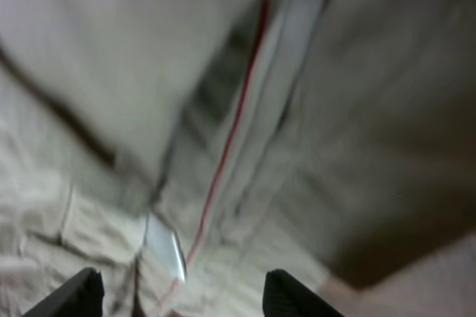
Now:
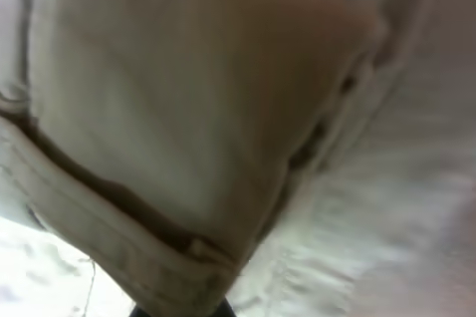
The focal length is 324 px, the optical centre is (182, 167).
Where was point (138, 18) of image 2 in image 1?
out of view
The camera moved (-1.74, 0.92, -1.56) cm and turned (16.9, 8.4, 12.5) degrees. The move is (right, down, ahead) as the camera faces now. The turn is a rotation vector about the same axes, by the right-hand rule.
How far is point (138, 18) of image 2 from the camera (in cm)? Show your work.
Match in image 1: out of view, so can't triangulate
Estimated depth ≈ 8.7 cm
